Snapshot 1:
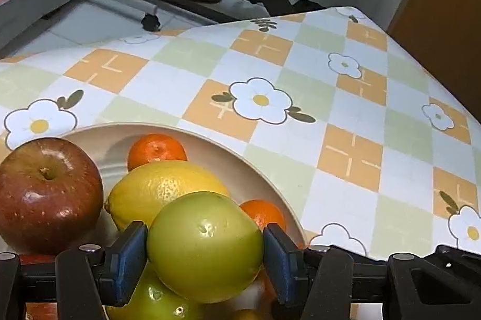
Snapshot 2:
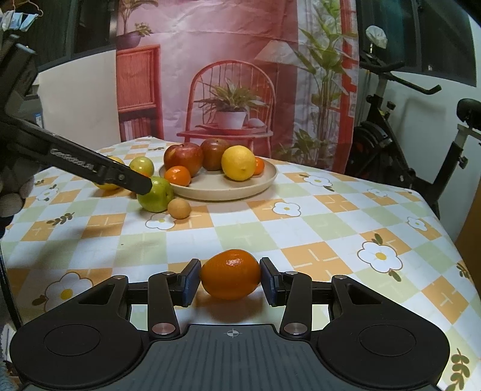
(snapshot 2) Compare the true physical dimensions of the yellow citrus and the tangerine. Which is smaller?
The tangerine

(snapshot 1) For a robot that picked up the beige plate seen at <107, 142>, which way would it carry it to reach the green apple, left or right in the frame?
Right

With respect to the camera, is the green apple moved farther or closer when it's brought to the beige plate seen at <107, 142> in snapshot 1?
Farther

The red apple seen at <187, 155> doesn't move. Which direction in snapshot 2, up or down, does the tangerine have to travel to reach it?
Up

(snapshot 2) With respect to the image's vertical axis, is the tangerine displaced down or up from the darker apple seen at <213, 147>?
Down

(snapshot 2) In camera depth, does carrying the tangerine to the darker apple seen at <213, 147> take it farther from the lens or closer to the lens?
Farther

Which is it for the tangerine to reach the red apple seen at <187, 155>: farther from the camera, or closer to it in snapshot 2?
Farther

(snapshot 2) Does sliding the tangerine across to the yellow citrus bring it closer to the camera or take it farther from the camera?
Farther

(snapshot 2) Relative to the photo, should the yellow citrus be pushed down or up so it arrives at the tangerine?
Down

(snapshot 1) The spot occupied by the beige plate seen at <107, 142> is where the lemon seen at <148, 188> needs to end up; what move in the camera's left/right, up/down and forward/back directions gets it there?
Left by 1.4 inches, up by 0.8 inches and forward by 2.3 inches

